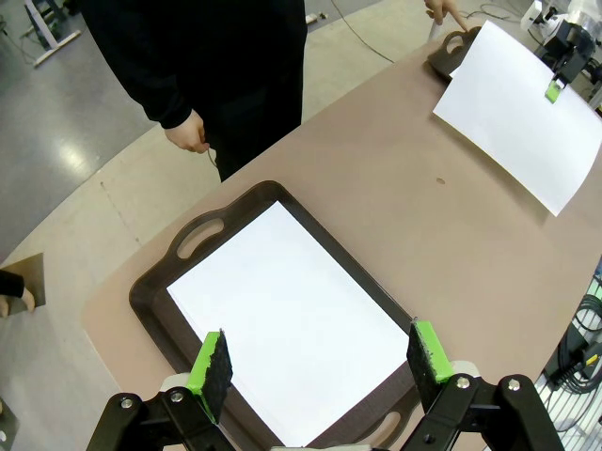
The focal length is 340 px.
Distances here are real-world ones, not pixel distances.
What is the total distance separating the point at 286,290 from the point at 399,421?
0.246 m

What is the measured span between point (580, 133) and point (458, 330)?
15.79 inches

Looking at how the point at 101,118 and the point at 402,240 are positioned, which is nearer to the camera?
the point at 402,240

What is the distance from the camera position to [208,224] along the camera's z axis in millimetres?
508

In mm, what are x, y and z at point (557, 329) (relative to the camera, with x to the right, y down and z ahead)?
(450, 176, 446)

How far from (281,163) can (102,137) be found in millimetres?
1653

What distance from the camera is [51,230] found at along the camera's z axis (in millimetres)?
1501

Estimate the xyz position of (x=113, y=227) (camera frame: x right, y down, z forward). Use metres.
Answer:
(-0.901, 0.000, 1.499)

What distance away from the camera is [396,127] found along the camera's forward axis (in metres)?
0.583

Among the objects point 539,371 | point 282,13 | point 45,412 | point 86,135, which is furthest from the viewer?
point 86,135

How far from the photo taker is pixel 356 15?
80.15 inches

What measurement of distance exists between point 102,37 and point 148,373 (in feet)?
1.680

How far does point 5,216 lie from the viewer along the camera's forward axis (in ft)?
5.075

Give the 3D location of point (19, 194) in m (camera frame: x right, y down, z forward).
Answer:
(-1.728, -0.211, 1.597)

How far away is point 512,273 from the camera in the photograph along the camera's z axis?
0.484 metres

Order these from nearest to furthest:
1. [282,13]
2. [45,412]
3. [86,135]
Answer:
[282,13], [45,412], [86,135]

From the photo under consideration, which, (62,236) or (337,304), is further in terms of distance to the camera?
(62,236)

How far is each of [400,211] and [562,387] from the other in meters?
0.564

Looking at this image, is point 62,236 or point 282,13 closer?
point 282,13

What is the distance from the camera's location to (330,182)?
543 mm

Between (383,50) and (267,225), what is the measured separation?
188.4cm

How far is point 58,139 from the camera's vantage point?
1.728 m

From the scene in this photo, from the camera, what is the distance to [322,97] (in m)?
1.756
